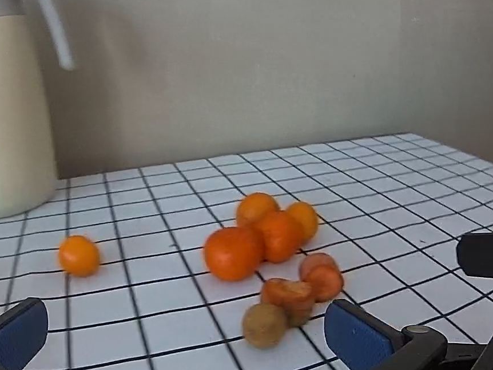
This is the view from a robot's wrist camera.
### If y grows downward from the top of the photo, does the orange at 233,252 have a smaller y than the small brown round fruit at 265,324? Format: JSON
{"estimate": "yes"}

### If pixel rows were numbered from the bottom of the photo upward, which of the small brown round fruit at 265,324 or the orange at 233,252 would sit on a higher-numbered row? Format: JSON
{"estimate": "the orange"}

